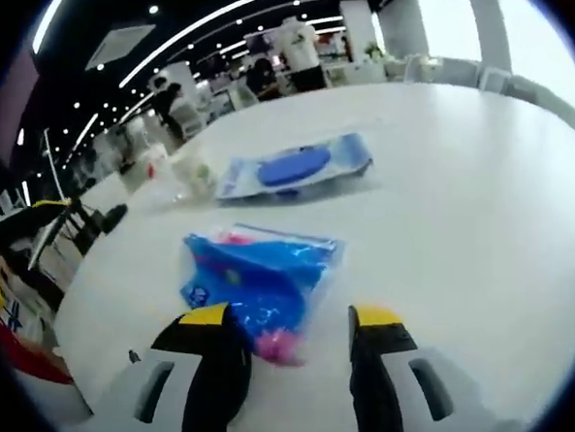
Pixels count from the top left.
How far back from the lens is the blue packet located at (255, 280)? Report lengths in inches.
About 5.7 in
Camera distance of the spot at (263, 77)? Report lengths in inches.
About 78.4 in
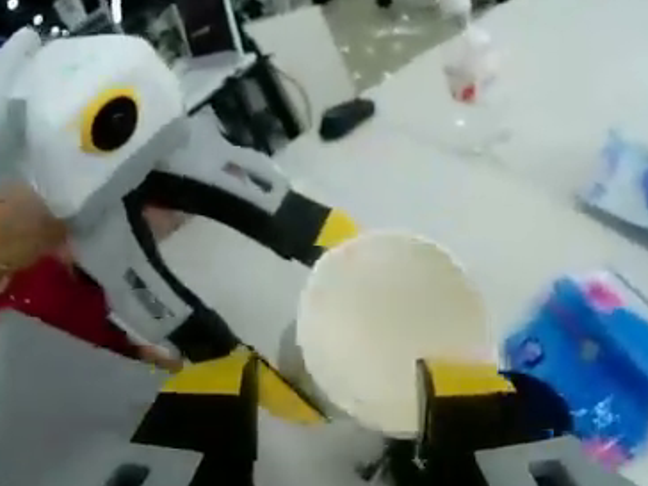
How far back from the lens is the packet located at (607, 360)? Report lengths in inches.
About 6.7 in
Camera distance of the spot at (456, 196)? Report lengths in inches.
About 13.9 in
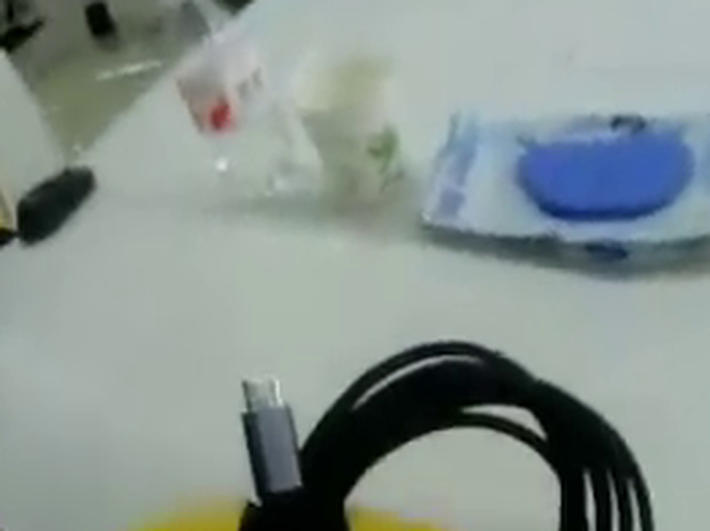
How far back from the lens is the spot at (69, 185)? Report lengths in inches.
About 19.7 in
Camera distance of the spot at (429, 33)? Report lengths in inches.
About 21.5 in
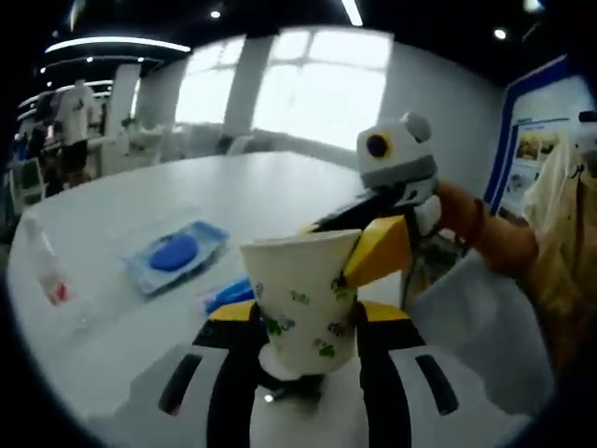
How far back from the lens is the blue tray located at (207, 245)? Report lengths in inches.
About 13.9 in
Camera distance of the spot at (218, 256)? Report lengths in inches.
About 14.1 in
